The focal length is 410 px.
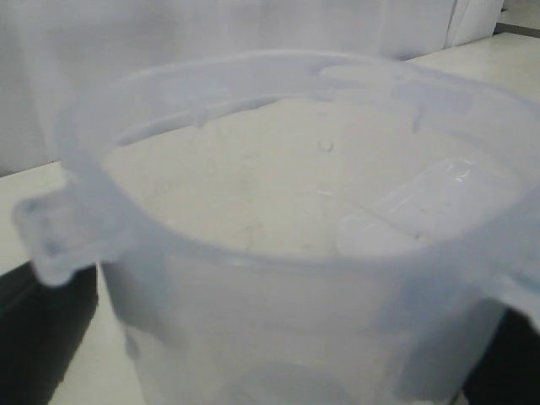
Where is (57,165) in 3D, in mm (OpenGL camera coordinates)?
(-199, 17, -397)

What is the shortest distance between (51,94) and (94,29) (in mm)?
71

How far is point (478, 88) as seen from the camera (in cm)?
58.2

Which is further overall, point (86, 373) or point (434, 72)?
point (434, 72)

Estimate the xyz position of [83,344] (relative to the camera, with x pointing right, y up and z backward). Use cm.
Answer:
(-10.1, -8.7, -22.8)

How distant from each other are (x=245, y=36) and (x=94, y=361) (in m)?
0.386

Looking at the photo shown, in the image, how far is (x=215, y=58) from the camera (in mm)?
476

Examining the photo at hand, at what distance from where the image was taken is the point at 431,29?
734 mm

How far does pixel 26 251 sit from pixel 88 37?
0.201 m

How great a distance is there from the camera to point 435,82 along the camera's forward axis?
626mm

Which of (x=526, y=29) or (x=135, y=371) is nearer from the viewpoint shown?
(x=135, y=371)

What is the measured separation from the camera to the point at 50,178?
377 mm

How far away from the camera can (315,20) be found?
0.557 meters

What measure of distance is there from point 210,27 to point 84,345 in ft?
1.140

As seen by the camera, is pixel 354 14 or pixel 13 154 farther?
pixel 354 14

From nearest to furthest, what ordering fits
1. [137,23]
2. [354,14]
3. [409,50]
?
1. [137,23]
2. [354,14]
3. [409,50]

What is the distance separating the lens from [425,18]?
709 mm

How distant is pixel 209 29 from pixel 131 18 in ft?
0.294

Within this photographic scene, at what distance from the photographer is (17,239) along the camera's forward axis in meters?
0.303

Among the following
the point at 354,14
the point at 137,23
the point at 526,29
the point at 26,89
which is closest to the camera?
the point at 26,89

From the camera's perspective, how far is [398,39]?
68.8 centimetres

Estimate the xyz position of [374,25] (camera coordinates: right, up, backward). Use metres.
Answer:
(0.161, 0.240, -0.636)

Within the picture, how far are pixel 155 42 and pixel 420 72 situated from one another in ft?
1.413
